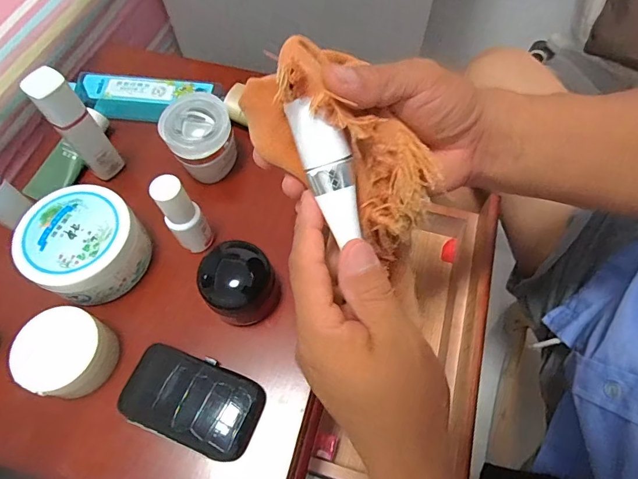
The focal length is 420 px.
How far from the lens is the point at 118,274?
0.368 metres

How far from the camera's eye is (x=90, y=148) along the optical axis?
1.358 feet

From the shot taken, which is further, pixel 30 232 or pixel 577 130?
pixel 30 232

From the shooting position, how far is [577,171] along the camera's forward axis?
0.923 ft

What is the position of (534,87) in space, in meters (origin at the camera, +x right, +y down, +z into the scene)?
(0.247, -0.174, 0.487)

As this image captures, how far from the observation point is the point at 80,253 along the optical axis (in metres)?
0.348

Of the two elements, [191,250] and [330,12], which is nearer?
[191,250]

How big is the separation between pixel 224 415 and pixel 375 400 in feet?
0.542

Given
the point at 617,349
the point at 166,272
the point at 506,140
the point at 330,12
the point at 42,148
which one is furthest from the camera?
the point at 330,12

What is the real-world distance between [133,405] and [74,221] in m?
0.162

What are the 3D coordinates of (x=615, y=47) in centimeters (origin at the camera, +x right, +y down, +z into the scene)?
(49.2, -31.8, 70.3)

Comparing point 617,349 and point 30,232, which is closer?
point 617,349

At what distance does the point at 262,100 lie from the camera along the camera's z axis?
0.819 ft

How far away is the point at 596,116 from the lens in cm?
28.0

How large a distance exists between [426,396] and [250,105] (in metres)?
0.189

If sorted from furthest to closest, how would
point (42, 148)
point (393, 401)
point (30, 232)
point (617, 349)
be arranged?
point (42, 148)
point (30, 232)
point (617, 349)
point (393, 401)

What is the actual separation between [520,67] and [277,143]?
1.270 ft

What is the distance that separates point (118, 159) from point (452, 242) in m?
0.432

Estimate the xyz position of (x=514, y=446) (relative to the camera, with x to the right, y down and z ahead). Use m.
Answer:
(0.326, 0.345, 0.708)

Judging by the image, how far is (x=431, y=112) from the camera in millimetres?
249

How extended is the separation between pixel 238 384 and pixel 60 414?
0.139 meters

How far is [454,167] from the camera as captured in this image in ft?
0.923

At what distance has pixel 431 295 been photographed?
1.855 feet
